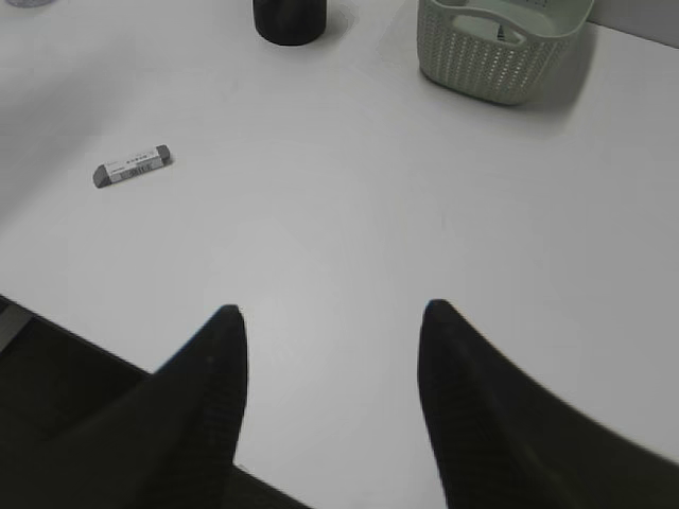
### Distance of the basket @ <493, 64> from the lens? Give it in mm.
Roughly 473 mm

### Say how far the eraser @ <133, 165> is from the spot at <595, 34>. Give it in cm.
Roughly 50.8 cm

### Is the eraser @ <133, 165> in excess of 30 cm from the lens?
Yes

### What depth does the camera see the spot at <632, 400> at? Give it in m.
Roughly 0.355 m

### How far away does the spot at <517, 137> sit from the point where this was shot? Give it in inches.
Roughly 19.3 in

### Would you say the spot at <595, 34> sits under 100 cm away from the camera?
Yes

